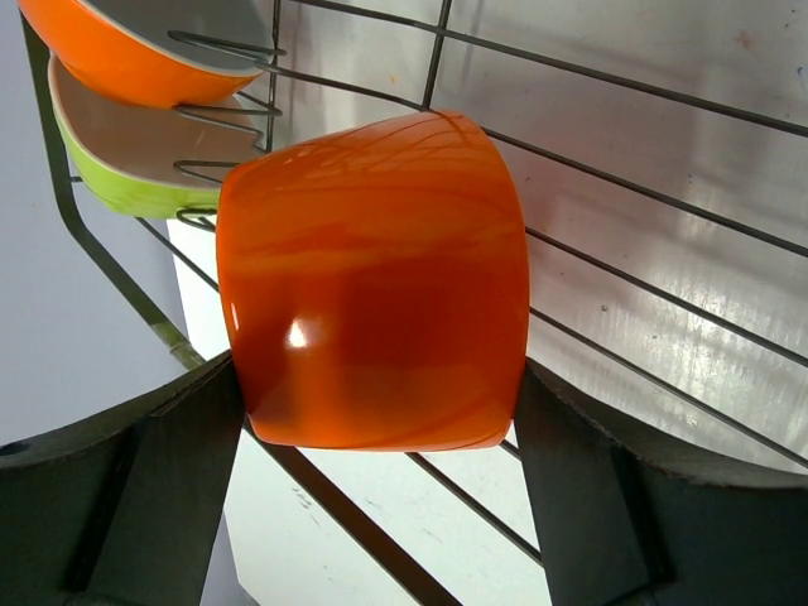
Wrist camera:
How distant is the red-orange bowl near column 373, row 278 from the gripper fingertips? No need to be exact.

42 mm.

